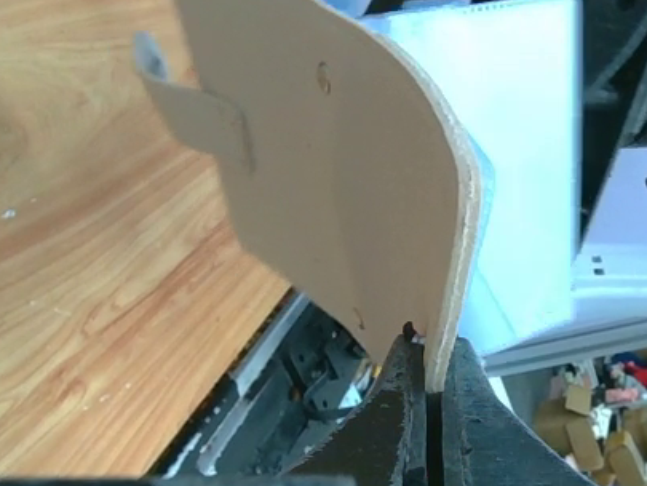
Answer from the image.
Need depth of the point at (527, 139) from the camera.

6.7 inches

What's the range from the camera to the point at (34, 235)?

13.3 inches

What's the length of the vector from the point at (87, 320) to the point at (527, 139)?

9.9 inches

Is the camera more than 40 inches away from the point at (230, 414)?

no

